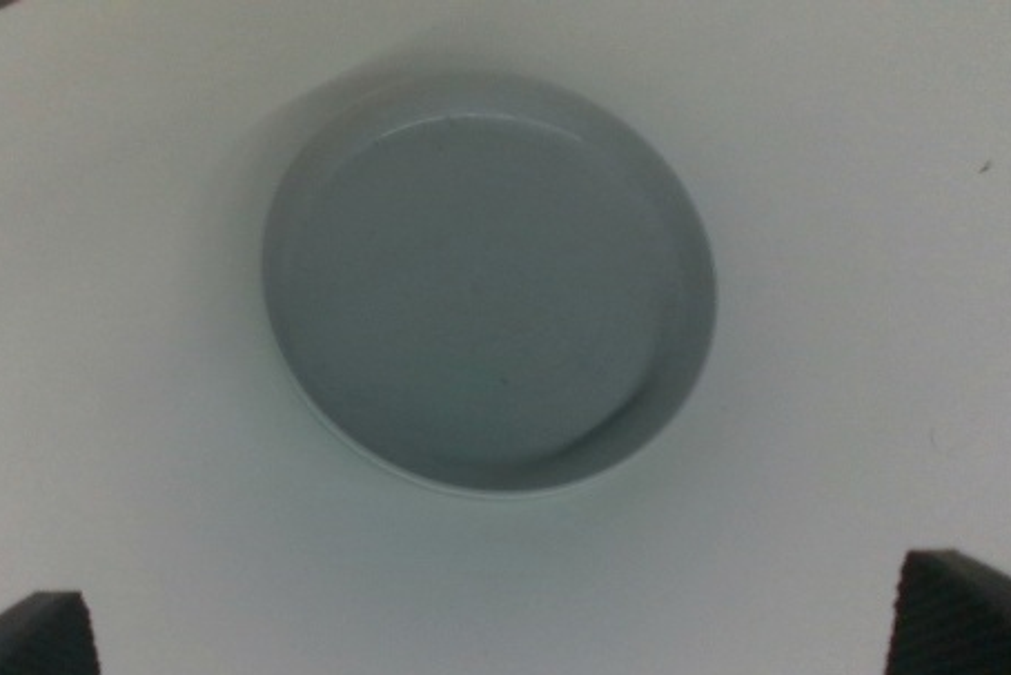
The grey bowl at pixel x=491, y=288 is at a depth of 42.2 cm.
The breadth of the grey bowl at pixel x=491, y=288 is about 19.0 cm.
